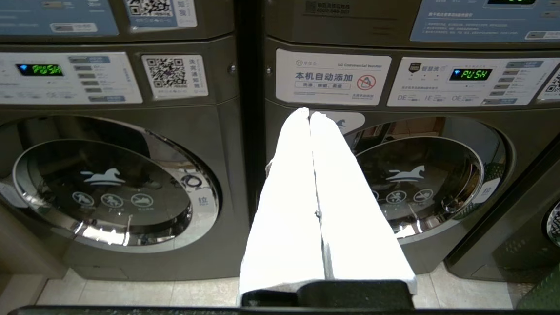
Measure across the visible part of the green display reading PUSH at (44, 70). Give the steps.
Real size: about 7.1 cm
Opposite edges: (18, 70), (61, 70)
Apparent size = 61 - 18 = 43 px
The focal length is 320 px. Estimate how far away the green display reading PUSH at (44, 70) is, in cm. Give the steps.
Distance = focal length * real size / apparent size = 320 * 7.1 / 43 = 52.8 cm
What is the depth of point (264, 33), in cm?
53.7
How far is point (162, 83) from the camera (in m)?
0.573
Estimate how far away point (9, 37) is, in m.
0.493
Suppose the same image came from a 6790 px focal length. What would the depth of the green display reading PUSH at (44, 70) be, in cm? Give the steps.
Distance = focal length * real size / apparent size = 6790 * 7.1 / 43 = 1121.1 cm
